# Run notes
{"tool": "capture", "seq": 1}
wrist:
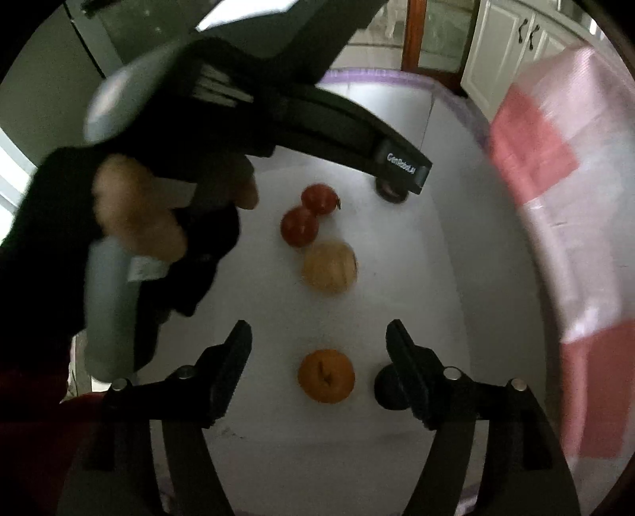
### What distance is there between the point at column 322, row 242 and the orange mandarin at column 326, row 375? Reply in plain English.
Straight line: 12.1cm.

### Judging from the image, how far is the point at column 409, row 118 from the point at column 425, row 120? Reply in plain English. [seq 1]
Somewhere around 1.7cm.

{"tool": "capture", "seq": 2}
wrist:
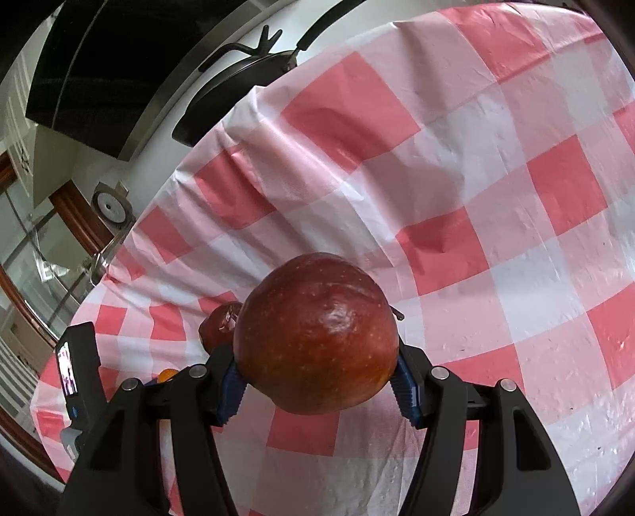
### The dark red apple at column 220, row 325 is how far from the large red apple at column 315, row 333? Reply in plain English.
approx 16.3cm

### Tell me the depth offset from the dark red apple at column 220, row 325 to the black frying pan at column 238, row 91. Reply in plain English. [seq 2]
11.2cm behind.

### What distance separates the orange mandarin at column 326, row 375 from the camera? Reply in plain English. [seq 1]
It's about 17.1cm away.

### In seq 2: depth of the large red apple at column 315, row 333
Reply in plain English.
The depth is 7.1cm.

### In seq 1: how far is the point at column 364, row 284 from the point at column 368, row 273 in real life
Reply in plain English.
Straight line: 1.1cm.

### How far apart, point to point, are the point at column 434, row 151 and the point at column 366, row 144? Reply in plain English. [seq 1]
Best guess: 16.2cm.

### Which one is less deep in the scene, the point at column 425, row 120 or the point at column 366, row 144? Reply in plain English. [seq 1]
It's the point at column 366, row 144.

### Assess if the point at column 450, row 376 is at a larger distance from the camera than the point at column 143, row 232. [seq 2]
nope

